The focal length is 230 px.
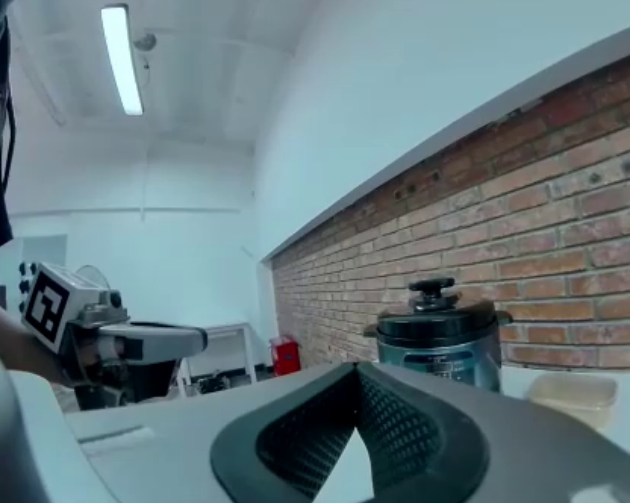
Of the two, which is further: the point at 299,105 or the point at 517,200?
the point at 299,105

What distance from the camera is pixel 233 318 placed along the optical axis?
2.756 meters

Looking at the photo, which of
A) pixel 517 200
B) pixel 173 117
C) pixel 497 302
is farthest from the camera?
pixel 173 117

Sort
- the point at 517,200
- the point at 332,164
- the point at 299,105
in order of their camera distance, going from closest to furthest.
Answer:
the point at 517,200 < the point at 332,164 < the point at 299,105

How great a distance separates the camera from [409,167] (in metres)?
0.747

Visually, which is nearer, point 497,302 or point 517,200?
point 517,200

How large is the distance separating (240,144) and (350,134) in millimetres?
2788

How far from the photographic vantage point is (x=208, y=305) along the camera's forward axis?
2.685 metres

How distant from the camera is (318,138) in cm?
122.2

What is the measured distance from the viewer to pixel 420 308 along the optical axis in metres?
0.405

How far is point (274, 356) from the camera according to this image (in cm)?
215.4

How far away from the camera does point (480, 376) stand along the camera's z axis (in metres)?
0.285

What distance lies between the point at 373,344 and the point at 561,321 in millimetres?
814

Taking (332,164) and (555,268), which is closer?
(555,268)

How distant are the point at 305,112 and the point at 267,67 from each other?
3.535ft

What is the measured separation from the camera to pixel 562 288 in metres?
0.340

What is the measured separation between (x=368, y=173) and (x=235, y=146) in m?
2.985

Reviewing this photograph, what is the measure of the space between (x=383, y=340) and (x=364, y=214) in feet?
2.547

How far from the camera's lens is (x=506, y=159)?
1.508 ft

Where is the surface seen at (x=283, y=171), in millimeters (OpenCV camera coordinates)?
(-263, -645, 1821)

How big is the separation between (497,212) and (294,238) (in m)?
1.463

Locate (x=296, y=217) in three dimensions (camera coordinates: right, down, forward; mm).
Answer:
(-132, -233, 1563)

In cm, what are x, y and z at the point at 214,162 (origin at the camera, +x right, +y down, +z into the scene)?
(-141.9, -121.3, 301.0)
